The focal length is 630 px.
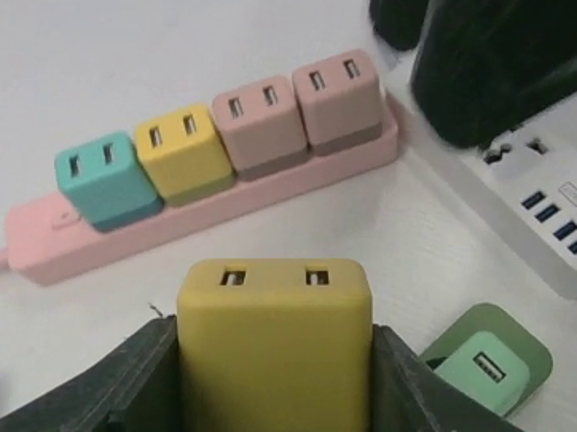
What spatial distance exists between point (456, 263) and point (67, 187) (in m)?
0.20

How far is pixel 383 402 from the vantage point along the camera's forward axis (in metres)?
0.11

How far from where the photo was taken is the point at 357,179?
36.6 centimetres

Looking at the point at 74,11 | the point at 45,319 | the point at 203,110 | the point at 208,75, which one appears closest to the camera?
the point at 203,110

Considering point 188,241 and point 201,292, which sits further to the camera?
point 188,241

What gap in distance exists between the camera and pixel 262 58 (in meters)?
0.43

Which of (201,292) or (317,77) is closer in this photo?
(201,292)

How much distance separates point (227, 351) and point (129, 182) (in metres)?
0.21

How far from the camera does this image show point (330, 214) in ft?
1.17

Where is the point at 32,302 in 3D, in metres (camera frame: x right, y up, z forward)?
(-0.150, -0.051, 0.363)

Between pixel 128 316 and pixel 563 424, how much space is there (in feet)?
0.76

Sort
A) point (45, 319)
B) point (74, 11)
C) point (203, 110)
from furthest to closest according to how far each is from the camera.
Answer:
1. point (74, 11)
2. point (45, 319)
3. point (203, 110)

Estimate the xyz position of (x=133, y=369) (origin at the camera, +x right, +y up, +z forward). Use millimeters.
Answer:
(-27, -26, 106)

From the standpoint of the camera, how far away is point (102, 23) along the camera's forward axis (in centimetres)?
47.7

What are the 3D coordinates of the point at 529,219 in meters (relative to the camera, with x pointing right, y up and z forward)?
(0.117, -0.002, 0.301)

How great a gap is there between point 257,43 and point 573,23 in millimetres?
373

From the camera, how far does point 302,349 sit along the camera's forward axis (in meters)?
0.12

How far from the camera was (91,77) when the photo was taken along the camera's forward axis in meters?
0.45

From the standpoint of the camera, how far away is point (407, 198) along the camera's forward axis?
35.3cm

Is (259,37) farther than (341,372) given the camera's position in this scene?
Yes

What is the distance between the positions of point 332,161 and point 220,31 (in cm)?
16.0

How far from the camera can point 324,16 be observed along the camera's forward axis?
0.44m

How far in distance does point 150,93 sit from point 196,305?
0.33 meters
